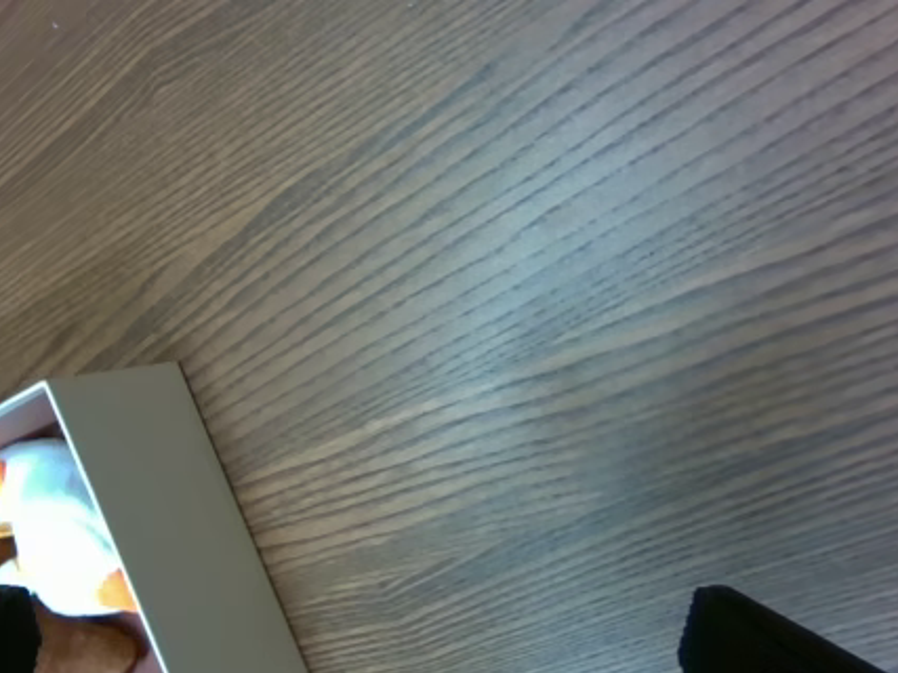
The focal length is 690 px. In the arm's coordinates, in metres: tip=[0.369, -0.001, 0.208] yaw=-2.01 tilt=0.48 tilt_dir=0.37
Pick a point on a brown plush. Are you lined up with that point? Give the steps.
Brown plush: at (87, 655)
Spot straight below the gripper: (527, 408)
Offset right in the image: about -0.220 m
Offset up in the image: about -0.142 m
Image right, in the arm's axes = (cos(yaw), sin(yaw)) = (cos(-2.01), sin(-2.01)) = (-0.425, -0.905)
Image up, in the arm's axes = (-sin(yaw), cos(yaw)) = (0.905, -0.425)
Move = offset right * image right + offset up * image up = -0.220 * (-0.425, -0.905) + (-0.142) * (0.905, -0.425) = (-0.035, 0.259) m
Goal = tip + move = (0.369, -0.001) + (-0.035, 0.259) = (0.334, 0.258) m
Distance to move = sqrt((-0.035)^2 + 0.259^2) = 0.261 m
Lined up (within 0.02 m)? 0.261 >= 0.02, so no
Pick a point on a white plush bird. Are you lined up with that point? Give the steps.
White plush bird: at (22, 493)
Spot straight below the gripper: (527, 408)
Offset right in the image: about -0.235 m
Offset up in the image: about -0.048 m
Image right, in the arm's axes = (cos(yaw), sin(yaw)) = (cos(-2.01), sin(-2.01)) = (-0.425, -0.905)
Image up, in the arm's axes = (-sin(yaw), cos(yaw)) = (0.905, -0.425)
Move = offset right * image right + offset up * image up = -0.235 * (-0.425, -0.905) + (-0.048) * (0.905, -0.425) = (0.056, 0.233) m
Goal = tip + move = (0.369, -0.001) + (0.056, 0.233) = (0.425, 0.232) m
Distance to move = sqrt(0.056^2 + 0.233^2) = 0.240 m
Lined up (within 0.02 m)? 0.240 >= 0.02, so no
